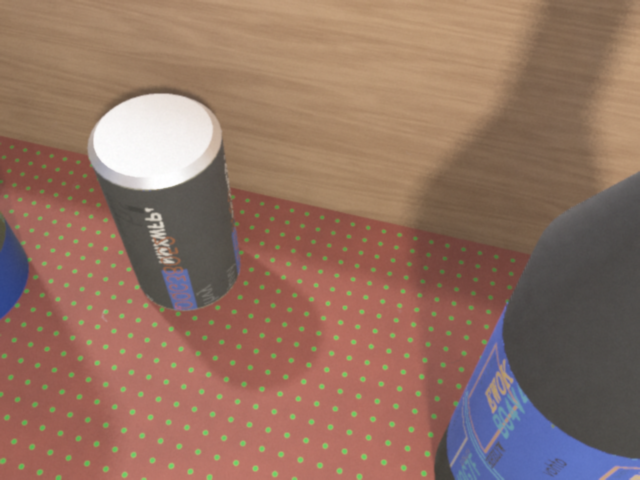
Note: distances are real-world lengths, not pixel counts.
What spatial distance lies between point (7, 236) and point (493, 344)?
295 mm

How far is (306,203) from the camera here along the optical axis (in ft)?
1.479

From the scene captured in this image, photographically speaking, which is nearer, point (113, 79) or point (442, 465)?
point (442, 465)

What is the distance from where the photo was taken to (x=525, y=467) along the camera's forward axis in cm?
23.6

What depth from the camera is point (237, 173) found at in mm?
445

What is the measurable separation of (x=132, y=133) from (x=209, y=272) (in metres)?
0.094

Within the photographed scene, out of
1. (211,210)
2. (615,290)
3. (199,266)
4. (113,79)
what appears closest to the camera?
(615,290)

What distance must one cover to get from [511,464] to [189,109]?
0.732ft

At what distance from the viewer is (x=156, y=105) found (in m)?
0.331

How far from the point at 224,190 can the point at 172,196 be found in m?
0.039

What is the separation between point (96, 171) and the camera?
31.0 centimetres

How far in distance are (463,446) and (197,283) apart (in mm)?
176

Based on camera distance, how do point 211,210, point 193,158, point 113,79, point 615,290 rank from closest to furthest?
point 615,290 < point 193,158 < point 211,210 < point 113,79

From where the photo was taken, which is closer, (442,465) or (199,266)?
(442,465)

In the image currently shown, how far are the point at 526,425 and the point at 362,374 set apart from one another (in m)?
0.164

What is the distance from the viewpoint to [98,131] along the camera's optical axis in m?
0.319

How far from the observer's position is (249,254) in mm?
425

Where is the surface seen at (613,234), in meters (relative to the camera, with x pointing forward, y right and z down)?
(0.169, 0.077, -0.001)

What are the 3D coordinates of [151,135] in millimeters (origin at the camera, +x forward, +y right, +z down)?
(318, -83, -52)

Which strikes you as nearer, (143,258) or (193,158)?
(193,158)

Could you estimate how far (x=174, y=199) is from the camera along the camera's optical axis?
1.025 ft

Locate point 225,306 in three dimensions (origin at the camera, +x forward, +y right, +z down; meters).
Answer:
(0.402, -0.059, 0.041)

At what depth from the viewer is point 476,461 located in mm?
270
